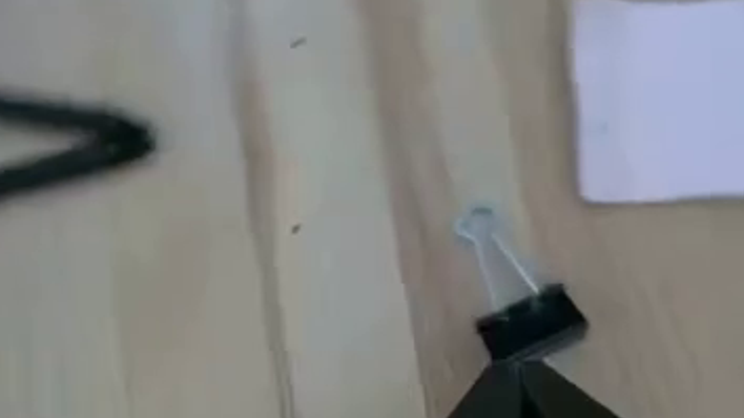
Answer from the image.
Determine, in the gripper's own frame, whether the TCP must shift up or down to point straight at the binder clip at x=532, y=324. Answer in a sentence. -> To aim directly at the binder clip at x=532, y=324, the end effector must shift, in its own frame, down.
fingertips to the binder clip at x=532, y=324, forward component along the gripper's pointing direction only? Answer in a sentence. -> For the fingertips to be even with the binder clip at x=532, y=324, the arm must advance 108 millimetres.
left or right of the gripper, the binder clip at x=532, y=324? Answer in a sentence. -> The binder clip at x=532, y=324 is positioned to the gripper's right.
